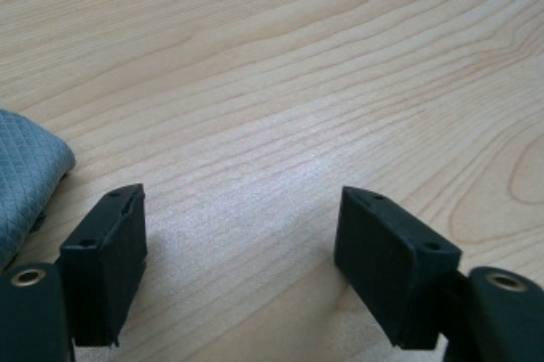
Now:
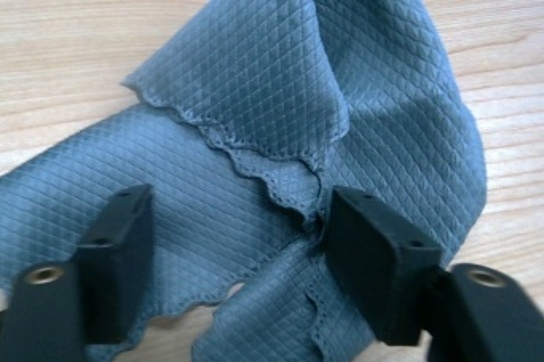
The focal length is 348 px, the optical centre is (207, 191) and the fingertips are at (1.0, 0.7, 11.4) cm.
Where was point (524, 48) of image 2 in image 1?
[186, 49]
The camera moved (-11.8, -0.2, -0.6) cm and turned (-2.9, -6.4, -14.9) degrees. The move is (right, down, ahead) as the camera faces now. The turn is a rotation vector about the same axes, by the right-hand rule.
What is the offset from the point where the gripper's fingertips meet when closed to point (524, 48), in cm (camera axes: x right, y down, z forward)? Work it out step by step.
Same point in image 1: (186, 49)
Lens distortion: small
Without the rotation = (186, 49) rotated by (2.9, 6.4, 14.9) degrees = (265, 32)
Parallax in x = 265 − 524 = -259 px
Pixels from centre = 265 − 207 = 58 px
Depth = (focal length × move right − pixels from centre × move ahead) ÷ parallax = (348 × (-11.8) − 58 × (-0.6)) ÷ (-259) = (-4106.4 − (-34.8)) ÷ (-259) = -4071.6 ÷ (-259) = 15.7 cm
Right of the camera ≈ 14.4 cm
Down from the camera ≈ -6.6 cm
From the fingertips = (right, down, depth) − fingertips = (14.4, -6.6, 15.7) − (1.0, 0.7, 11.4) = (13.4, -7.3, 4.3) cm
Is that point where the fingertips would close? no
